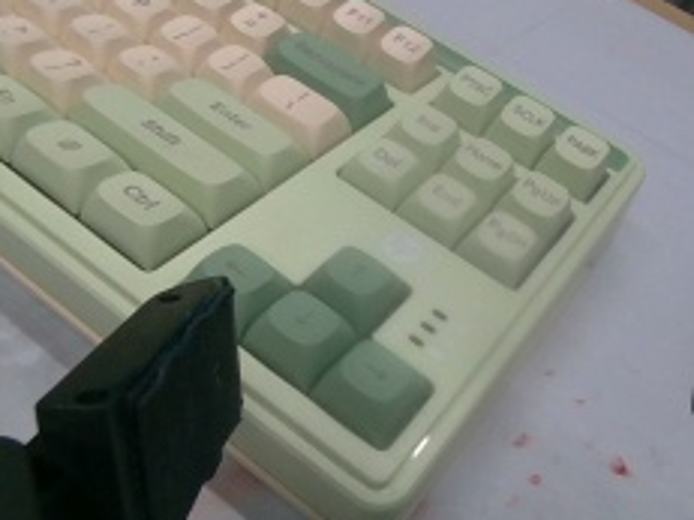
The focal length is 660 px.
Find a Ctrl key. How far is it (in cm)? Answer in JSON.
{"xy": [139, 217], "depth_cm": 14.2}
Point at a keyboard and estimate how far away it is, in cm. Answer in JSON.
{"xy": [166, 115], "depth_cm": 16.6}
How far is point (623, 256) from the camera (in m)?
0.231
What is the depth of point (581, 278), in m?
0.217
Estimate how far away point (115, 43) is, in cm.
18.0
